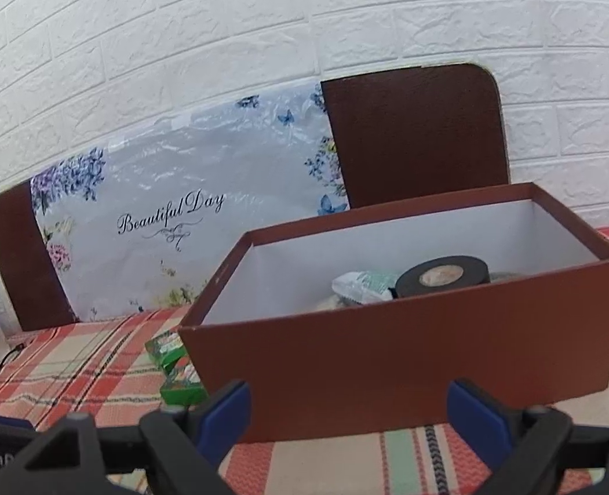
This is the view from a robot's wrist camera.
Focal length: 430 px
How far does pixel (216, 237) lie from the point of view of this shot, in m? 0.563 m, roughly.
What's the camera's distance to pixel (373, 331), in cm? Maybe 23.6 cm.
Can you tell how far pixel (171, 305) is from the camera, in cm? Depth: 60.8 cm.
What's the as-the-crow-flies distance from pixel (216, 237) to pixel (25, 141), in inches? Just about 15.0 in.
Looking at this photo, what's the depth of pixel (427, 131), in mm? I'd say 491 mm.
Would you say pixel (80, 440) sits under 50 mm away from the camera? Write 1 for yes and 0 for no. 0
